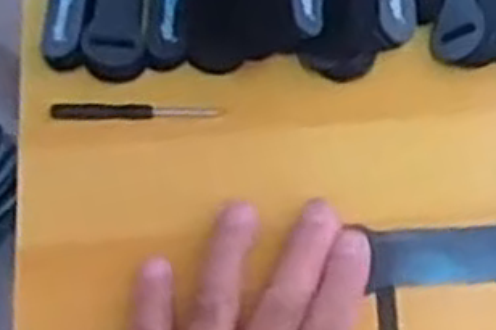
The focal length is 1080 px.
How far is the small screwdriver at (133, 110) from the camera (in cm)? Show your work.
Edges: (48, 112), (218, 112)
Physical span across the line of sight ≈ 7.8 cm
Span in the image = 218 − 48 = 170 px
Distance from the camera = focal length × physical span ÷ span in the image = 1080 × 7.8 ÷ 170 = 49.6 cm
